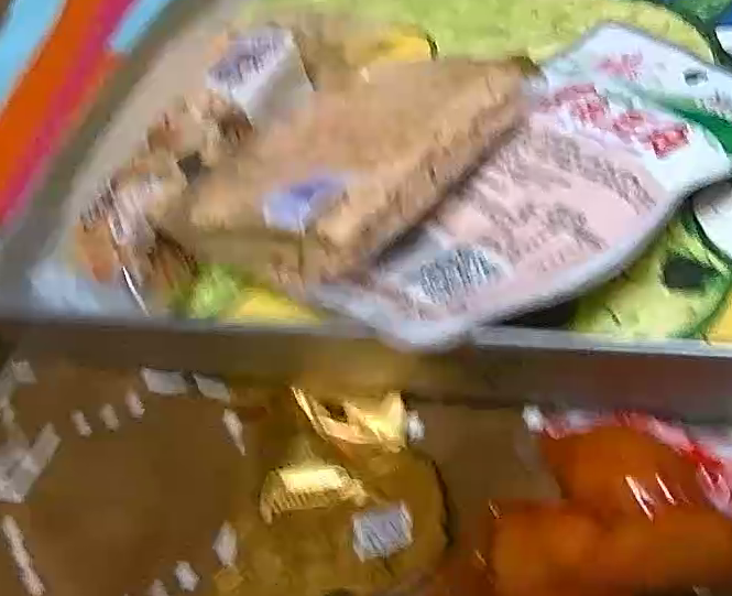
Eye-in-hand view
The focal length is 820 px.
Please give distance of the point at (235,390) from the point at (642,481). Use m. It's about 0.133 metres.
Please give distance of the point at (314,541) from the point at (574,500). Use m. It's about 0.067 metres.
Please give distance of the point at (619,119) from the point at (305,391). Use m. It's about 0.119 metres.
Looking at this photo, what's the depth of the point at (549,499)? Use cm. Estimated at 17.7 centimetres.
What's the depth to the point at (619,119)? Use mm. The camera is 230 millimetres from the point at (619,119).
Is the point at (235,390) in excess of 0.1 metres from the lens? Yep
